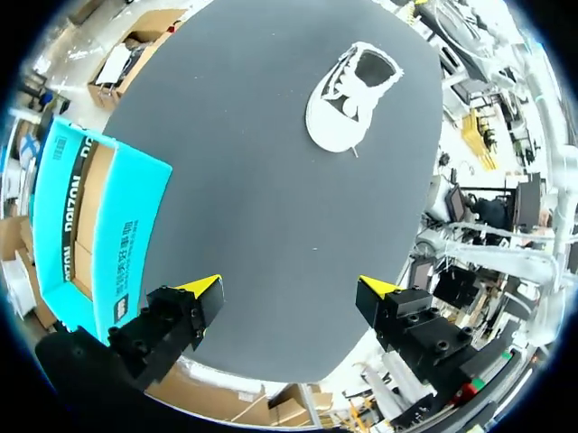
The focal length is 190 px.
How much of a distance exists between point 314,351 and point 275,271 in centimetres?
21.9

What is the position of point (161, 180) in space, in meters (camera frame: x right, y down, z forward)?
(-0.192, -0.046, 0.234)

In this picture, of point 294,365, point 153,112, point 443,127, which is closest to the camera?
point 153,112

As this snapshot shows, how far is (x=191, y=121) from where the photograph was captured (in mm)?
255

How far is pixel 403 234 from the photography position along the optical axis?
0.345 meters

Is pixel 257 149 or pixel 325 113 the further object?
pixel 257 149

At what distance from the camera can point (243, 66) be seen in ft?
0.855

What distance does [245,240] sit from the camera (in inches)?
11.27

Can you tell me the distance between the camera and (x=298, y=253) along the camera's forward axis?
0.997 ft

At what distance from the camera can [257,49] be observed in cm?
26.1

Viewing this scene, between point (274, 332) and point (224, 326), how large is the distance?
9.4 centimetres

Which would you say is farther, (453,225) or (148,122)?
(453,225)

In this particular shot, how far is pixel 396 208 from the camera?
0.336 meters

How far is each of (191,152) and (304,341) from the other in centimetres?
40.4

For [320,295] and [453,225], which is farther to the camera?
[453,225]

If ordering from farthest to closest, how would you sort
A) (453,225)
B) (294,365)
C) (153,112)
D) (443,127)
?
(443,127), (453,225), (294,365), (153,112)

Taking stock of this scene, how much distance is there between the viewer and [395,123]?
0.324 metres

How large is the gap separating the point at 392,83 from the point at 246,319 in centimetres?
46.1

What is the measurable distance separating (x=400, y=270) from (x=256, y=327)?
31.8 centimetres

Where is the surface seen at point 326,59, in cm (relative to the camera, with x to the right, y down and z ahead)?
(7.1, -30.2, 28.6)

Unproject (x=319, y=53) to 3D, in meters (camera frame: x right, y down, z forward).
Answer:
(0.057, -0.317, 0.283)

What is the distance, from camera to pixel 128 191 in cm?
15.9

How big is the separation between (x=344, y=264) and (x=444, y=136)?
75.98 inches
